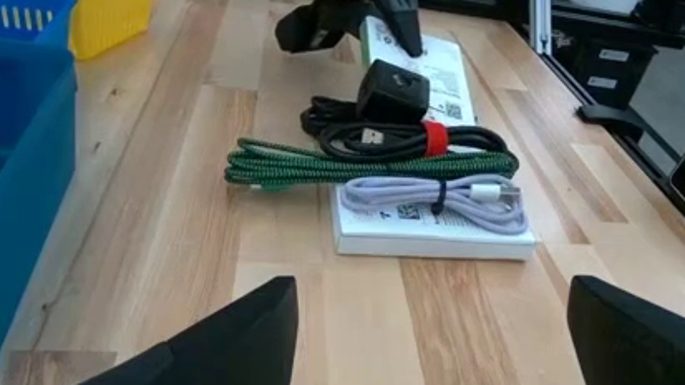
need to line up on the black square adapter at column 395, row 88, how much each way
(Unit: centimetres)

0.8 centimeters left, 0.5 centimeters up

